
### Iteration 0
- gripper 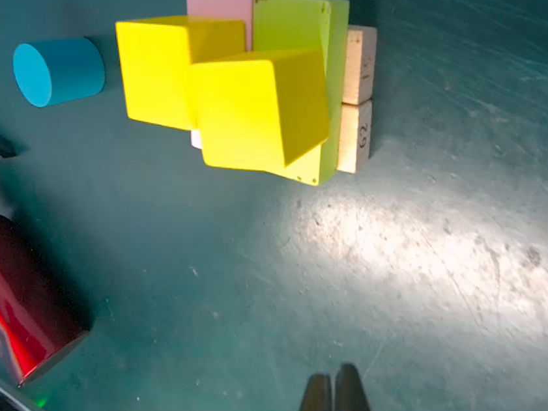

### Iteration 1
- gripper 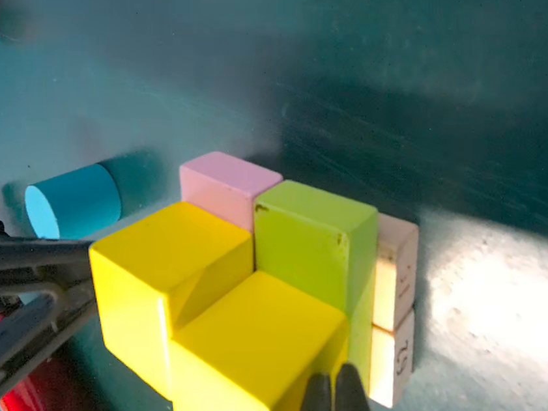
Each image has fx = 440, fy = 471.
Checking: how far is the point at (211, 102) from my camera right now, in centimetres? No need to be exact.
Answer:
Around 16cm.
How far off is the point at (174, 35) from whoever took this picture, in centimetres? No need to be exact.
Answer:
The camera is 16cm from the point at (174, 35).
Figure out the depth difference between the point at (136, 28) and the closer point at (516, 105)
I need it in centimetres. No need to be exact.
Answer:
The gap is 8cm.
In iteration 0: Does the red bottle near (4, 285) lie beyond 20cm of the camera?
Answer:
Yes.
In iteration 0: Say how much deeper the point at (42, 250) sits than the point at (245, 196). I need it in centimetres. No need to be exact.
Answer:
Just about 13cm.
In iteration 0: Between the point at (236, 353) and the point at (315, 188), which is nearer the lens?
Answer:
I'd say the point at (315, 188).
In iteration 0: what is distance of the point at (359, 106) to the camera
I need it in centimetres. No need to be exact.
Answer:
Close to 15cm.
